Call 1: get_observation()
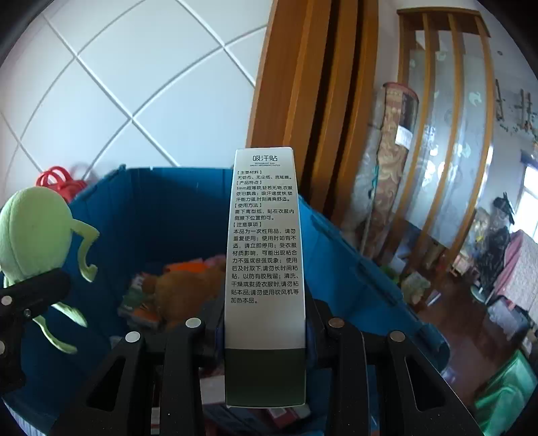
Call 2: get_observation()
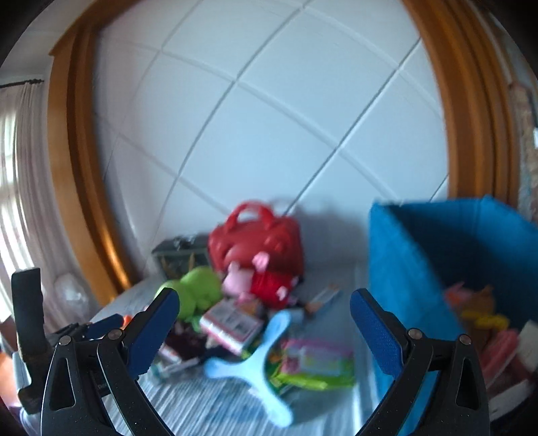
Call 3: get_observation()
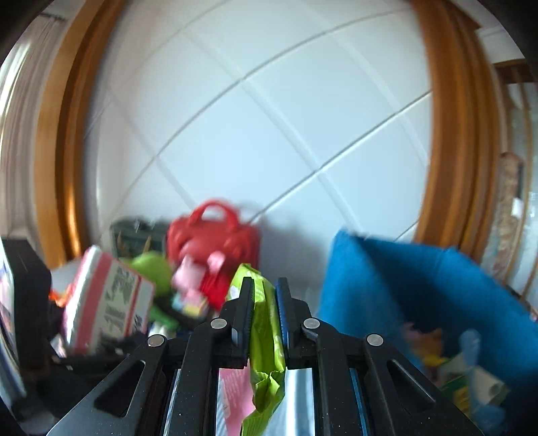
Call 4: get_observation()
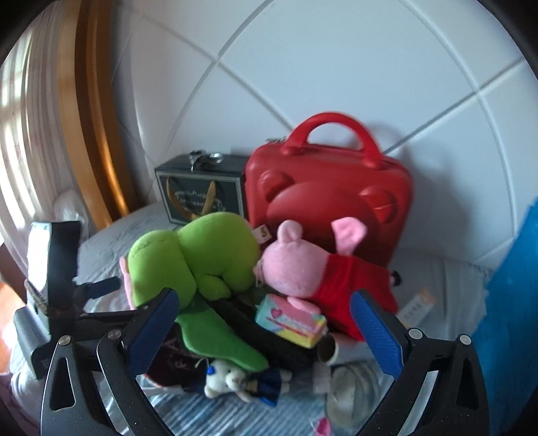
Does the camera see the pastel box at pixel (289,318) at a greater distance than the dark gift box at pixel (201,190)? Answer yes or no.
no

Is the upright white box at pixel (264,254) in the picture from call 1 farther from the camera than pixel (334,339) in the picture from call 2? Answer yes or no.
no

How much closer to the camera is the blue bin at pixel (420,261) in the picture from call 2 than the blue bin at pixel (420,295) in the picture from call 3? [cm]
28.8 centimeters

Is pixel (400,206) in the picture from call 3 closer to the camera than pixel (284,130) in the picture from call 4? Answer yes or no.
no

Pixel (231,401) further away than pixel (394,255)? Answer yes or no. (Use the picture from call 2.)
yes

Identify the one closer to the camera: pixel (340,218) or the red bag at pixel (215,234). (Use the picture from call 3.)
the red bag at pixel (215,234)

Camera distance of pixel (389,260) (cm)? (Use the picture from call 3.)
approximately 48.9 centimeters

